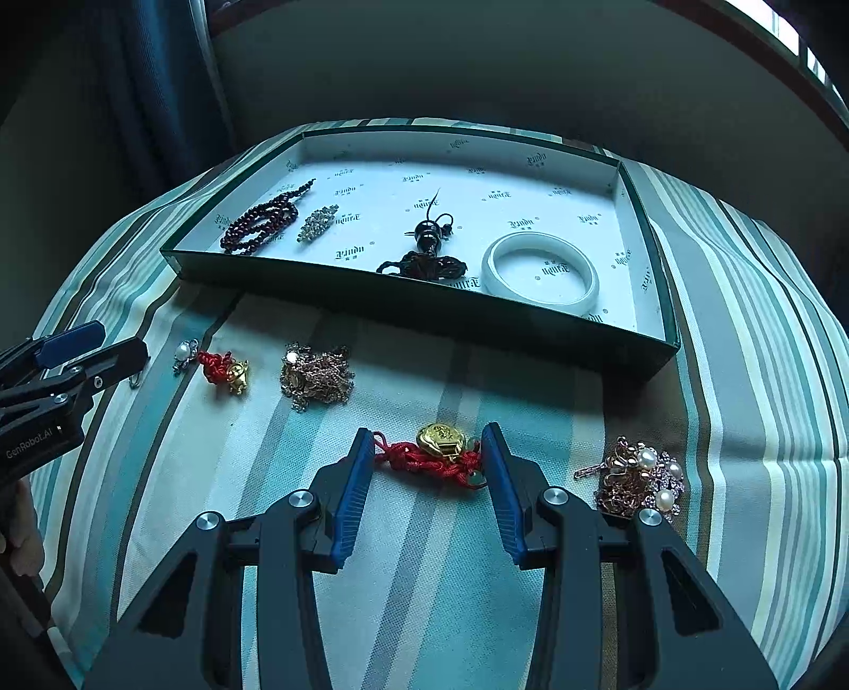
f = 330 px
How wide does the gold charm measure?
0.7in
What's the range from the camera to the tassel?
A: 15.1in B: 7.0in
B
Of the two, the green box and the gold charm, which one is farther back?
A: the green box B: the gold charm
A
